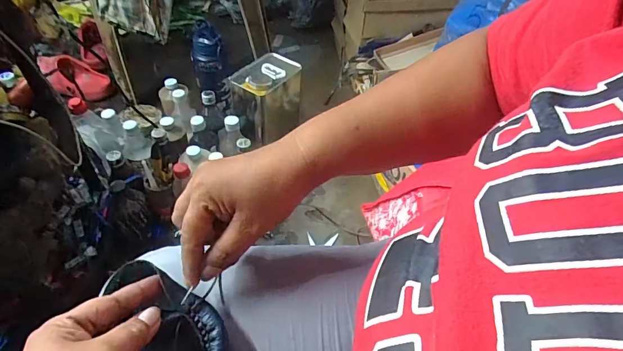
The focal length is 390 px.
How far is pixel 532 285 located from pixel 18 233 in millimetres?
649

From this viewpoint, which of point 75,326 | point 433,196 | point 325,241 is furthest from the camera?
point 325,241

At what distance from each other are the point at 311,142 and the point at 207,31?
2.351 feet

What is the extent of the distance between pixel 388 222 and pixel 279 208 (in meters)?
0.350

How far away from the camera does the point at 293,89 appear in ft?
3.882

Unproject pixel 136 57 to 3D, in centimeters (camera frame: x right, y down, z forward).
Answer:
(-54.4, -36.9, 121.6)

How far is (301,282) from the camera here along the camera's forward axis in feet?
1.090

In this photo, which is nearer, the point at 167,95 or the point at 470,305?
the point at 470,305

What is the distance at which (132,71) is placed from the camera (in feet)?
3.983

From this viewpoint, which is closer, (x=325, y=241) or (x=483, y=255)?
(x=483, y=255)

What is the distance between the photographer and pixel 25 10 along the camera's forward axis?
1.598 feet

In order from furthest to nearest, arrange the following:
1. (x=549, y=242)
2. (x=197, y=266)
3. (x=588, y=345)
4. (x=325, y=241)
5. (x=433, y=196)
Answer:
(x=325, y=241) > (x=433, y=196) > (x=197, y=266) > (x=549, y=242) > (x=588, y=345)

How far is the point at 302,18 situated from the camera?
1498 mm

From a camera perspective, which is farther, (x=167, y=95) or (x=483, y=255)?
(x=167, y=95)

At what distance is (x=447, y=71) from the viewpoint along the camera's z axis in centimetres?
30.5

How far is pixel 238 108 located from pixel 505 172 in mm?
846

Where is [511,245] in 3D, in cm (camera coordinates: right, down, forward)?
(8.1, 2.8, 15.9)

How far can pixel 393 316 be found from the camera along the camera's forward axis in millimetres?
215

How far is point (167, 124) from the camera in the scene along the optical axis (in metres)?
0.886

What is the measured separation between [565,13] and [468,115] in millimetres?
88

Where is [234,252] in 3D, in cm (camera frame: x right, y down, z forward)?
(-5.7, 5.7, 29.0)

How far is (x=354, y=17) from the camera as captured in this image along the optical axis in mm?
1173

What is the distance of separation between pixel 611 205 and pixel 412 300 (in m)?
0.105
